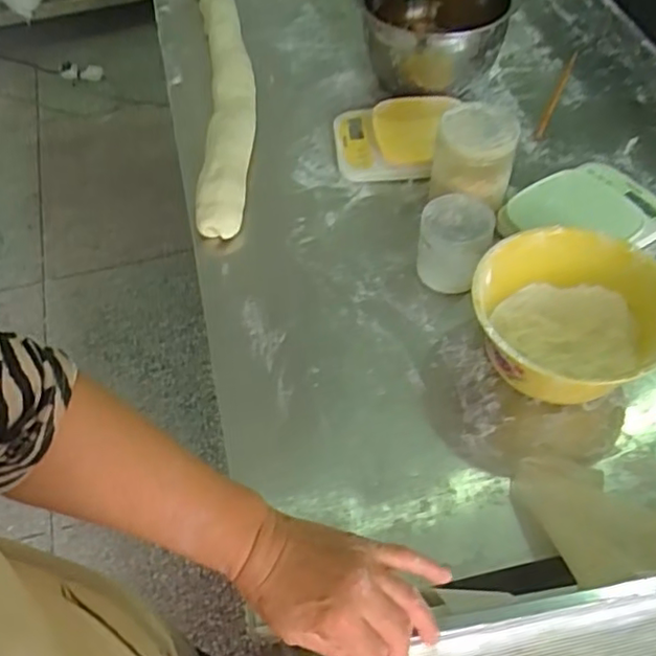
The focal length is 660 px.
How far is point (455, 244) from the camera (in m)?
0.744
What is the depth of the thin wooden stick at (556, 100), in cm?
100.8
